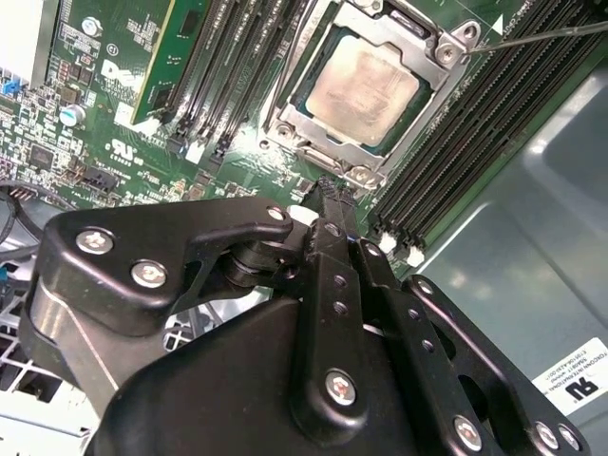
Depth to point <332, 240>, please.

4.8 inches

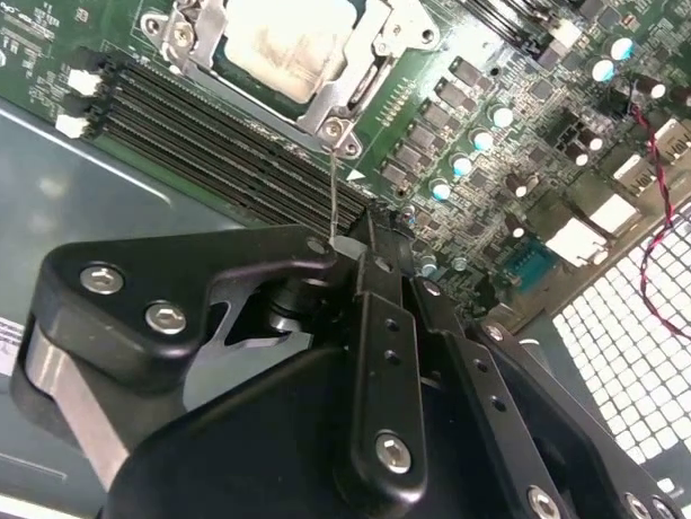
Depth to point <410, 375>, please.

3.1 inches

